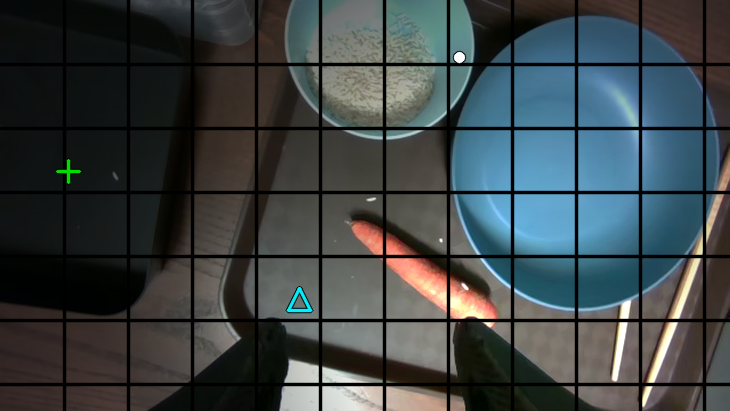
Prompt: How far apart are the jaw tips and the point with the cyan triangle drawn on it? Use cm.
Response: approx. 19.7 cm

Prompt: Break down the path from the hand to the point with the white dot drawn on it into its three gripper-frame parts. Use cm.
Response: 6.1 cm to the right; 5.3 cm up; 19.4 cm forward

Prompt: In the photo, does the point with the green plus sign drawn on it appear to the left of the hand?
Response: yes

